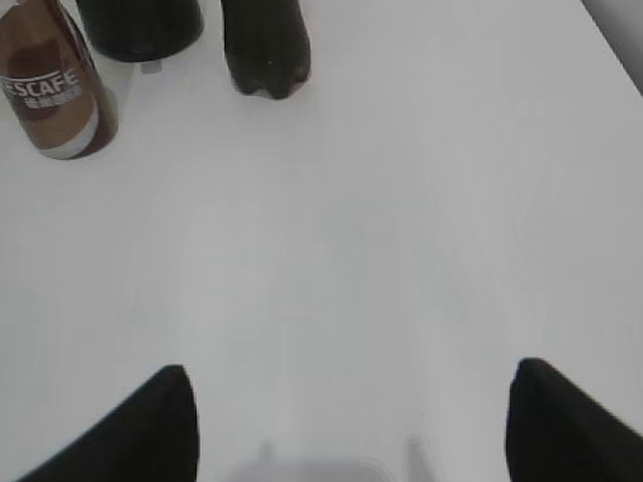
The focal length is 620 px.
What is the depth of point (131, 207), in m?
0.361
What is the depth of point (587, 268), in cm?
32.6
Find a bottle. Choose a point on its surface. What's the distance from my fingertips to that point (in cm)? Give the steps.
Where the fingertips would meet: pixel (355, 411), depth ≈ 12.1 cm
Bottle: pixel (36, 51), depth ≈ 32.1 cm
Forward = object depth − fingertip depth = 32.1 − 12.1 = 20.0 cm
Right of the fingertips ≈ -16.5 cm
Down from the fingertips ≈ -14.3 cm
Straight-line distance = √(forward² + right² + down²) = √(20.0² + (-16.5)² + (-14.3)²) = 29.6 cm
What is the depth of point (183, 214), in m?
0.356
